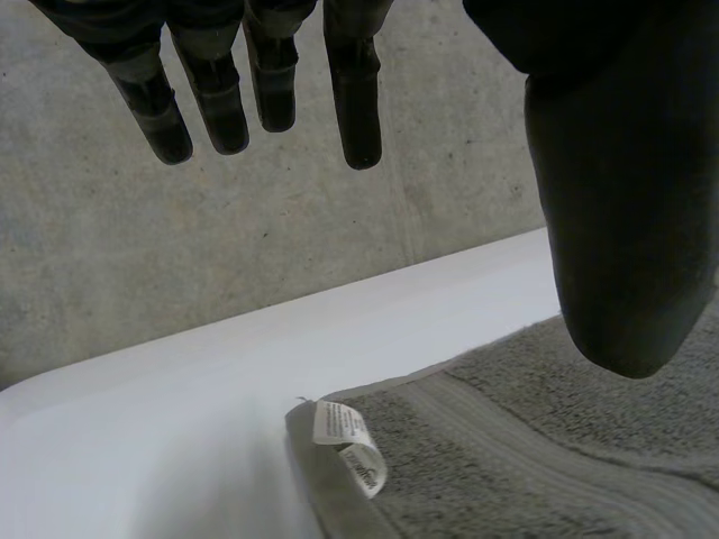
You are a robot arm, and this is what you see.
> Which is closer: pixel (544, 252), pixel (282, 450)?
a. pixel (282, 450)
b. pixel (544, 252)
a.
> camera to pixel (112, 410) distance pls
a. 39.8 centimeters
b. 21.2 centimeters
a.
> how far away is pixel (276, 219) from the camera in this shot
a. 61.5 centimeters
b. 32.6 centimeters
a.
